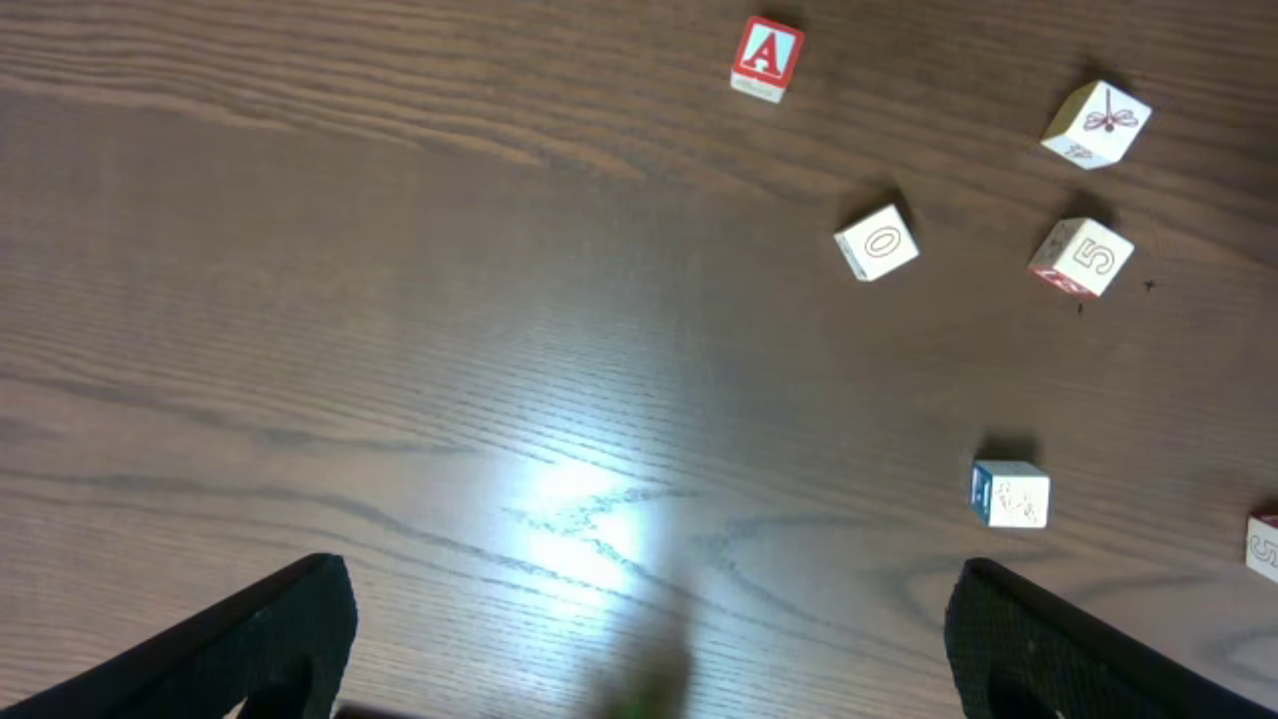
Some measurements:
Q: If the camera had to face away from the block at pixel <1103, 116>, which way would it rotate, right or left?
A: left
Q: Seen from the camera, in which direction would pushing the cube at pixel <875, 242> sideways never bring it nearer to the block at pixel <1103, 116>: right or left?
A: left
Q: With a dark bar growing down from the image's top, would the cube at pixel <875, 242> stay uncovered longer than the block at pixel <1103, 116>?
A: yes
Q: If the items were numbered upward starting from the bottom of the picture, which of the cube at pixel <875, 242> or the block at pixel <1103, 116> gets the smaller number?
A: the cube
